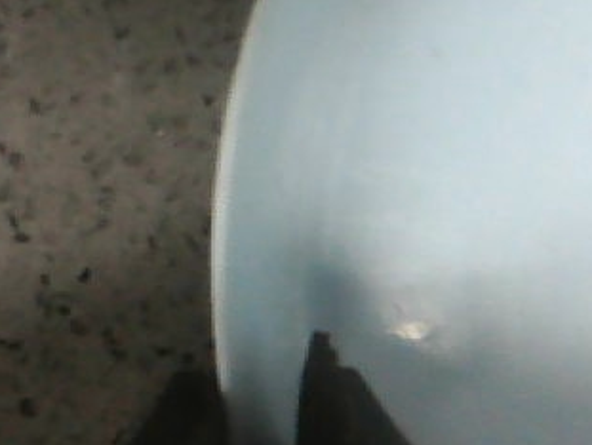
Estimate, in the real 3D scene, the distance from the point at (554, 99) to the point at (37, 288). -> 76 millimetres.
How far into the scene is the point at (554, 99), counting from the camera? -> 132 millimetres.
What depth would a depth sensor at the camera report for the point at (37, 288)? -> 126 millimetres.
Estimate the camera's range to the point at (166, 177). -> 126 millimetres.
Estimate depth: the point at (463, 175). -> 132 millimetres.
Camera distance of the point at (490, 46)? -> 130 millimetres.
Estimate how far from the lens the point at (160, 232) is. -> 126 millimetres.
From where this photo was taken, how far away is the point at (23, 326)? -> 126 millimetres.
